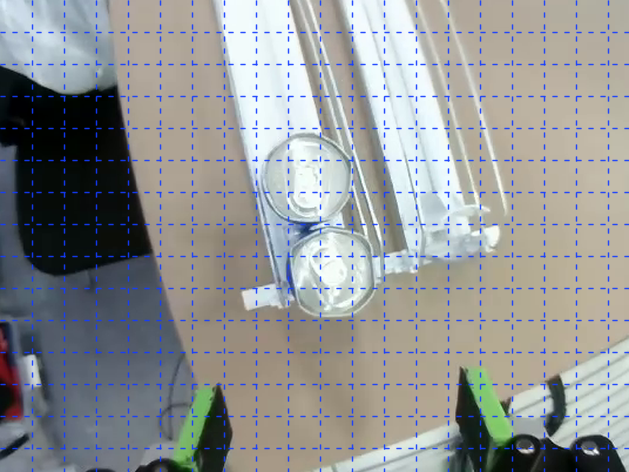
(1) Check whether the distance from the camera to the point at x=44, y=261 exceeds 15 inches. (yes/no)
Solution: Yes.
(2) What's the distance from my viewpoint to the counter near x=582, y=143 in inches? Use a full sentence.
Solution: Looking through the camera, the counter near x=582, y=143 is about 15.9 inches away.
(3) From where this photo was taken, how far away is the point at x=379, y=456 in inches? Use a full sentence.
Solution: In this image, the depth of the point at x=379, y=456 is roughly 19.9 inches.
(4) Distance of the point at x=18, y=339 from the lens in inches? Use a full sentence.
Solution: The point at x=18, y=339 has a depth from the camera of 41.9 inches.
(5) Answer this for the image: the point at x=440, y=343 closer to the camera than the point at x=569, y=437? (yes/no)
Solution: Yes.
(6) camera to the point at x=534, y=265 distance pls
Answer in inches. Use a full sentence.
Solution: Measured from the camera, the point at x=534, y=265 is 15.5 inches away.
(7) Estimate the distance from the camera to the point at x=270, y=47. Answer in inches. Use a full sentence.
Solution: The z-distance from the camera to the point at x=270, y=47 is 14.6 inches.
